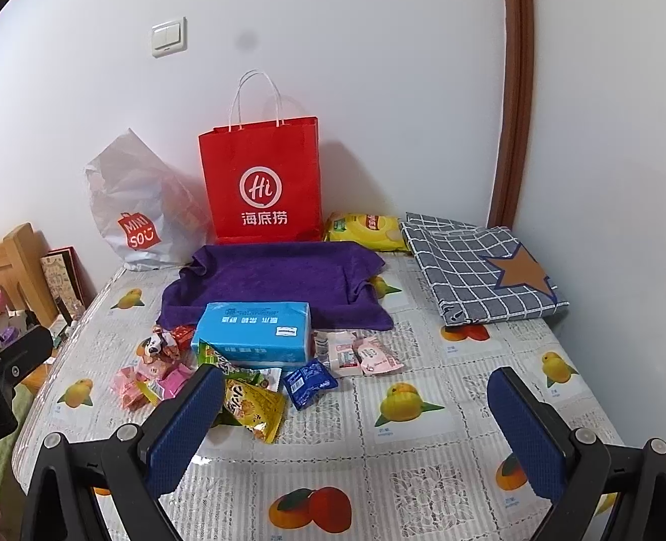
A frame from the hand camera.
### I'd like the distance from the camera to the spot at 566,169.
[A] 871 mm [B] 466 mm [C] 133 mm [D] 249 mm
B

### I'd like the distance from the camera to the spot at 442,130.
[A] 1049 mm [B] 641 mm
B

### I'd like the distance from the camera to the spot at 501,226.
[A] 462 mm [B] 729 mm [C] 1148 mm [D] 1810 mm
B

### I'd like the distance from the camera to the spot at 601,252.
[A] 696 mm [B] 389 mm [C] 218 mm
B

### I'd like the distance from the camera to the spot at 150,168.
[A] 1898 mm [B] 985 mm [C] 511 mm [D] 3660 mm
C

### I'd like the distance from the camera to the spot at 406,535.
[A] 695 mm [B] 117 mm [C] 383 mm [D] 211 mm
D

